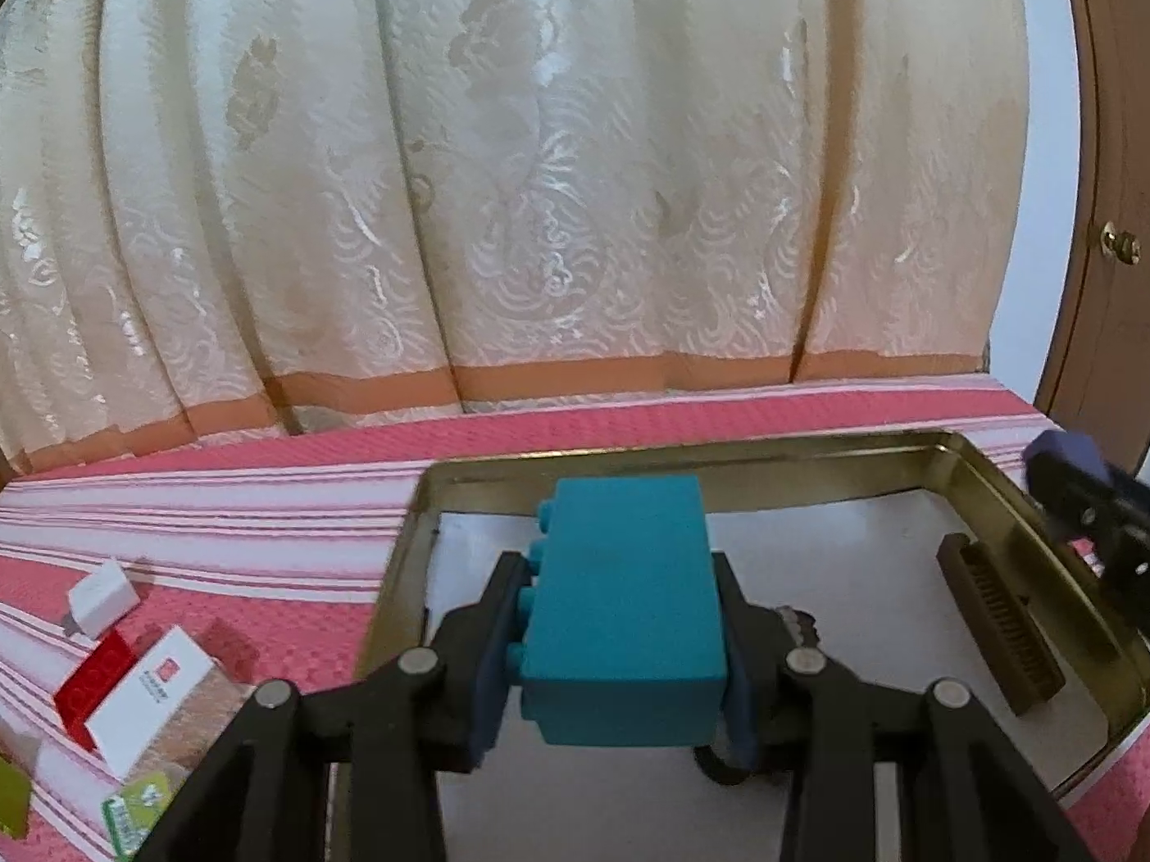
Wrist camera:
> How wide is the teal building block @ [624, 651], for grasping purposes?
A: 7.0 cm
B: 1.1 cm
C: 2.0 cm
D: 3.8 cm
D: 3.8 cm
> Work out whether the cloth @ [259, 546] or the teal building block @ [624, 651] is the more distant one.
A: the teal building block
B: the cloth
B: the cloth
